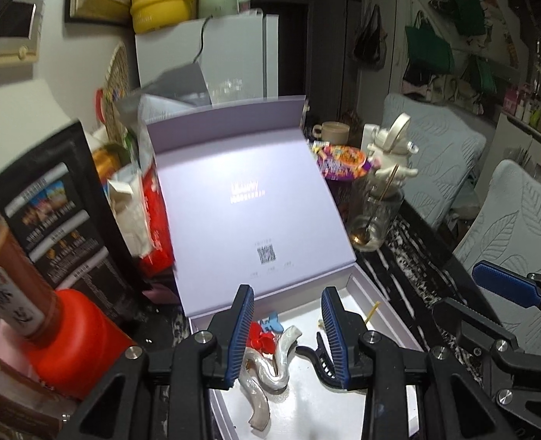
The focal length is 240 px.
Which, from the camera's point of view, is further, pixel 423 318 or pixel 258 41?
pixel 258 41

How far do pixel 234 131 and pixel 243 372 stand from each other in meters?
0.307

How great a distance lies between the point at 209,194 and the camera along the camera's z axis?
0.291 m

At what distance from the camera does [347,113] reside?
2.428m

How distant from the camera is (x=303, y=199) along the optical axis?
1.020ft

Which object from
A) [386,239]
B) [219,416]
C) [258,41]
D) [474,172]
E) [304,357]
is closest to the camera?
[219,416]

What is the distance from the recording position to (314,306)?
1.006 feet

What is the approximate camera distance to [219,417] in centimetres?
16.5

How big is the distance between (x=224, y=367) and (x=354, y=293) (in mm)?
279

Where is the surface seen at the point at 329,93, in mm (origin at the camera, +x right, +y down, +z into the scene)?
(782, -1747, 2849)

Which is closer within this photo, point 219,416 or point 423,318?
point 219,416

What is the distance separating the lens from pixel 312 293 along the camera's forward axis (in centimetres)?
29.8

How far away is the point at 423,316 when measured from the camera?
0.278m

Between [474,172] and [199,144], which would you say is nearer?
[199,144]

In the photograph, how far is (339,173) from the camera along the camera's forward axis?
15.30 inches

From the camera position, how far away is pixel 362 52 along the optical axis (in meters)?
1.573

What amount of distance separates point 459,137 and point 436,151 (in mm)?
98

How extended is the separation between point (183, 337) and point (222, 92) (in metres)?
0.515

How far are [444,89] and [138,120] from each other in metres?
2.273

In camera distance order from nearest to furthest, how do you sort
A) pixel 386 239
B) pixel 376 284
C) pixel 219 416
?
pixel 219 416
pixel 376 284
pixel 386 239

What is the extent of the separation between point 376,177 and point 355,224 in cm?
9.1

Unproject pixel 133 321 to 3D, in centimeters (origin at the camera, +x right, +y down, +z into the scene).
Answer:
(-19.4, 13.8, 27.0)

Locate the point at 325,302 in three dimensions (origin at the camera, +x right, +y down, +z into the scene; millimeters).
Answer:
(26, 39, 106)
